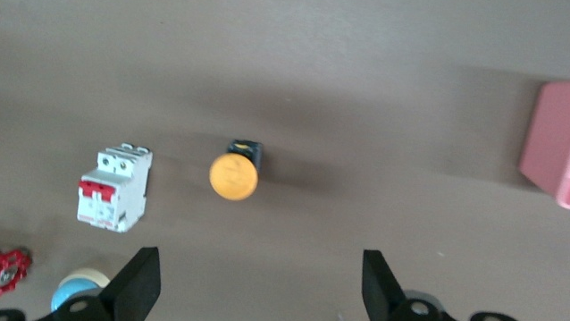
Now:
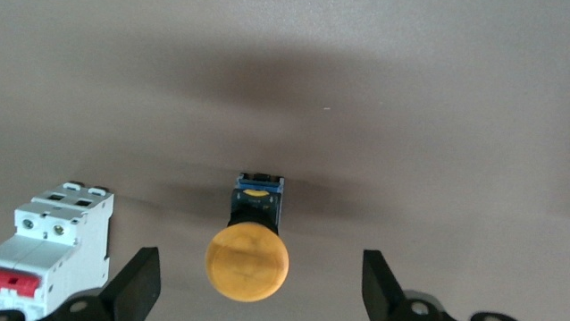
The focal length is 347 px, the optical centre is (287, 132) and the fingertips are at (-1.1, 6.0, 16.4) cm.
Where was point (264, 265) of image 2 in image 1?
[243, 177]
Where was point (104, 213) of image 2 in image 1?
[147, 163]
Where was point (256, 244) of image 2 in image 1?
[239, 165]
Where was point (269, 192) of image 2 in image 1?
[249, 146]
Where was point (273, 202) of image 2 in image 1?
[252, 152]
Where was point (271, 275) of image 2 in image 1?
[246, 183]
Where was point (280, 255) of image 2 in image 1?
[252, 172]
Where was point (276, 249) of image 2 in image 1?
[250, 168]
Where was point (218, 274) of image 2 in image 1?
[216, 181]
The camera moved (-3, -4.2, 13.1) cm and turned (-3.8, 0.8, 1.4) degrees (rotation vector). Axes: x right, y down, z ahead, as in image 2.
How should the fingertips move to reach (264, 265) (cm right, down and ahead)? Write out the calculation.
Match in image 1: (243, 177)
Lens distortion: small
With the camera's turn undone = (243, 177) rotated by (3.8, -0.8, -1.4) degrees = (239, 155)
Shift in y = 155 − 265 = -110 px
Pixels from centre = 155 − 132 = 23 px
Depth = (focal length × move down − pixels from centre × move ahead) / shift = (347 × (-4.2) − 23 × 13.1) / (-110) = (-1457.4 − 301.3) / (-110) = -1758.7 / (-110) = 16.0 cm
Right of the camera = (x − centre x) × depth / focal length = (264 − 287) × 16.0 / 347 = -1.1 cm
Down from the camera = (y − centre y) × depth / focal length = (265 − 132) × 16.0 / 347 = 6.1 cm
From the fingertips = (right, down, depth) − fingertips = (-1.1, 6.1, 16.0) − (-1.1, 6.0, 16.4) = (0.0, 0.1, -0.4) cm
Between the fingers? yes
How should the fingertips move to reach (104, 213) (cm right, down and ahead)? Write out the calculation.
Match in image 1: (147, 163)
Lens distortion: small
With the camera's turn undone = (147, 163) rotated by (3.8, -0.8, -1.4) degrees = (142, 143)
Shift in y = 143 − 213 = -70 px
Pixels from centre = 143 − 132 = 11 px
Depth = (focal length × move down − pixels from centre × move ahead) / shift = (347 × (-4.2) − 11 × 13.1) / (-70) = (-1457.4 − 144.1) / (-70) = -1601.5 / (-70) = 22.9 cm
Right of the camera = (x − centre x) × depth / focal length = (104 − 287) × 22.9 / 347 = -12.1 cm
Down from the camera = (y − centre y) × depth / focal length = (213 − 132) × 22.9 / 347 = 5.3 cm
From the fingertips = (right, down, depth) − fingertips = (-12.1, 5.3, 22.9) − (-1.1, 6.0, 16.4) = (-11.0, -0.7, 6.5) cm
Between the fingers? no
